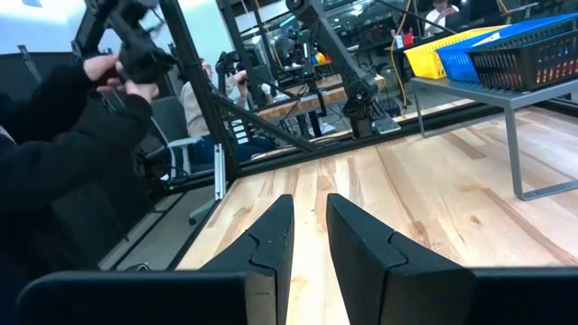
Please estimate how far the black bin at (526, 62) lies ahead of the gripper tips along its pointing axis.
266 mm
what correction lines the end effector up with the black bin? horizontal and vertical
right: 271 mm, up: 43 mm
